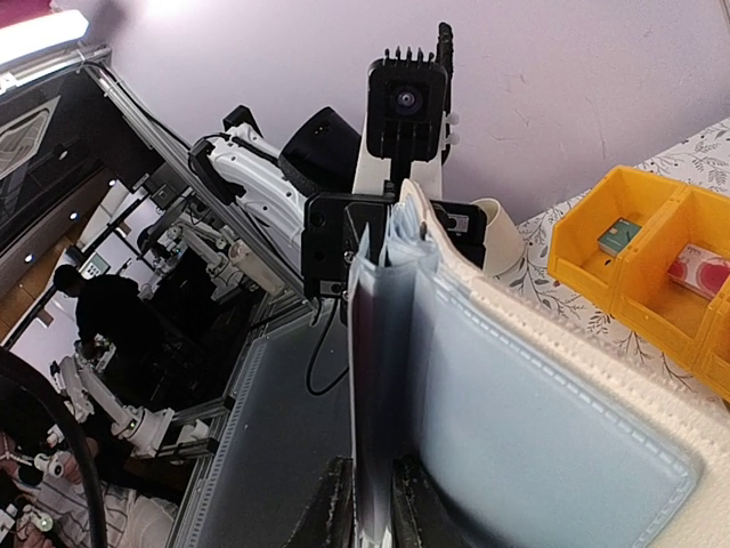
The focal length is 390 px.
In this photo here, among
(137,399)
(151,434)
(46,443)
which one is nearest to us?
(46,443)

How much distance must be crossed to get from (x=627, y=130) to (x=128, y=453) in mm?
1394

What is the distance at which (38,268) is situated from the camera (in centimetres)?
323.8

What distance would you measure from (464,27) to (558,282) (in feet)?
1.320

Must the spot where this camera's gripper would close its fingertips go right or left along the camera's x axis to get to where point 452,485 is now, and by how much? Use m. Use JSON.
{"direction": "right", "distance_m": 0.017}

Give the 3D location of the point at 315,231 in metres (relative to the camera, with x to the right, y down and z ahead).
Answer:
(-0.028, -0.022, 0.210)

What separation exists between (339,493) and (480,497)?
0.096 feet

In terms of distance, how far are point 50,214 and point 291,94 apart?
4.628m

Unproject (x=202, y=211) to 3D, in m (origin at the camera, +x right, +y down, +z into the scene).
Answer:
(-0.449, -0.165, 0.992)

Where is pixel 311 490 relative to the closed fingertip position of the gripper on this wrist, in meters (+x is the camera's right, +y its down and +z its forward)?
(-0.080, 0.260, 0.400)

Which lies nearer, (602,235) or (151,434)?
(602,235)

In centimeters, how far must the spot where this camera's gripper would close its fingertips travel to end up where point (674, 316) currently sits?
40.7

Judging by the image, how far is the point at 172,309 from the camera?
3346 mm

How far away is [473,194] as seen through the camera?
0.680 metres

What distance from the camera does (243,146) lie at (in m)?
0.404

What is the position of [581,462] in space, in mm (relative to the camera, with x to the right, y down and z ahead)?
(34, 30, 50)

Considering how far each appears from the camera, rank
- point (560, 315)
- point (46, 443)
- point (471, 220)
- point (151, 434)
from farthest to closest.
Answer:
point (151, 434) > point (46, 443) > point (560, 315) > point (471, 220)

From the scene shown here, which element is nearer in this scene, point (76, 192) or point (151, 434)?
point (151, 434)

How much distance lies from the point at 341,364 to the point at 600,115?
2.065 ft

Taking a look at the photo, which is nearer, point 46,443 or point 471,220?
point 471,220

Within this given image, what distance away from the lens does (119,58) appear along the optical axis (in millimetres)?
568

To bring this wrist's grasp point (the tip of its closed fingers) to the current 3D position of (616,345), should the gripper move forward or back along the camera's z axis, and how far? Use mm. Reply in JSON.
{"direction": "forward", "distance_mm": 271}

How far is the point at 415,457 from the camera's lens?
0.082 meters

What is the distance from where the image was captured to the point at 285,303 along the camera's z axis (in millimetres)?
1016

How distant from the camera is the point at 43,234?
3.377 metres

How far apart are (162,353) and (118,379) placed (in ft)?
1.645

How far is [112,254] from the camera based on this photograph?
3186mm
